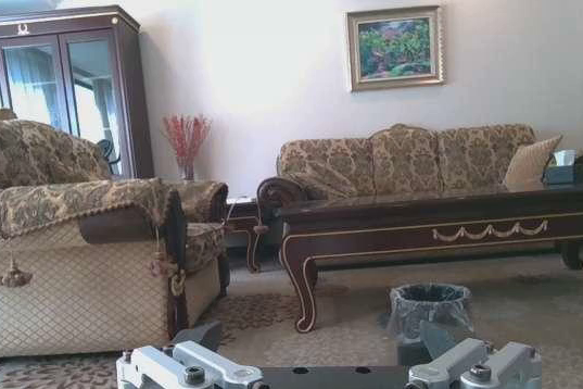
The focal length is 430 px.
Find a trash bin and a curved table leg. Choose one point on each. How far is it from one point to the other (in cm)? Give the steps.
Trash bin: pixel (442, 304), depth ≈ 115.3 cm
Curved table leg: pixel (572, 259), depth ≈ 240.8 cm
Gap across the image ≈ 116.2 cm
Depth gap = 240.8 - 115.3 = 125.5 cm
Total distance = sqrt(gap across the image^2 + depth gap^2) = sqrt(116.2^2 + 125.5^2) = 171.0 cm
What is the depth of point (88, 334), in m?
1.559
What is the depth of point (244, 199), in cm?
293.8
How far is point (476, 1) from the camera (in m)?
3.551
